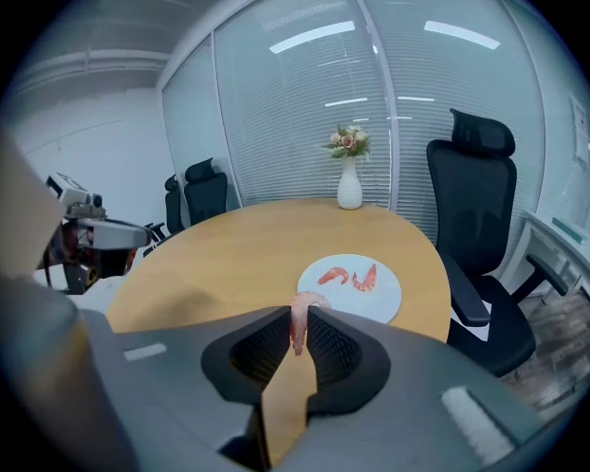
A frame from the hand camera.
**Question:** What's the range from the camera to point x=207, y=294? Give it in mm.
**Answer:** 232 mm.

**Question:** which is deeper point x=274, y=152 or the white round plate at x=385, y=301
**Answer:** Point x=274, y=152.

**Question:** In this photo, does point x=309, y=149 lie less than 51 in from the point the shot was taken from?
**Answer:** Yes.

